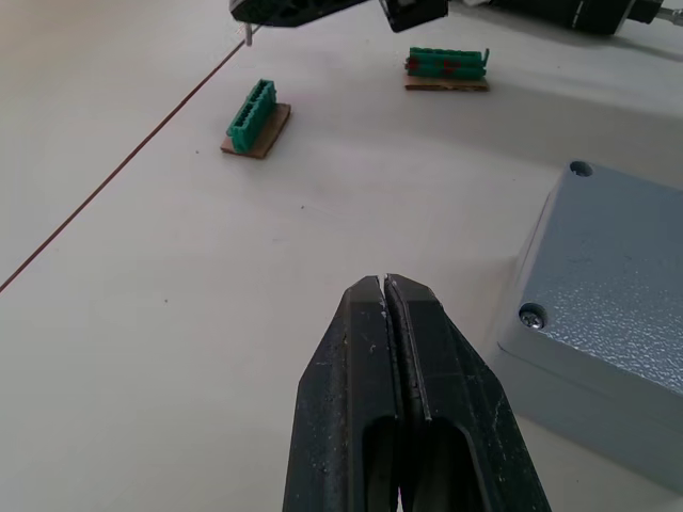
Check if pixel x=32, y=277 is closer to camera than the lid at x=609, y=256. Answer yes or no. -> no
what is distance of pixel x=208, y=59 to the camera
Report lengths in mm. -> about 285 mm
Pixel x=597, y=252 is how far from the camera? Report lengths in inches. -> about 4.8 in
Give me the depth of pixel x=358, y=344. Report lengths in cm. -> about 6.9 cm
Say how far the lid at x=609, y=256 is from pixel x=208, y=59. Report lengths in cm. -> about 27.2 cm
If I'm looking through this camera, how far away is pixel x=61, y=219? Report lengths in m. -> about 0.204 m
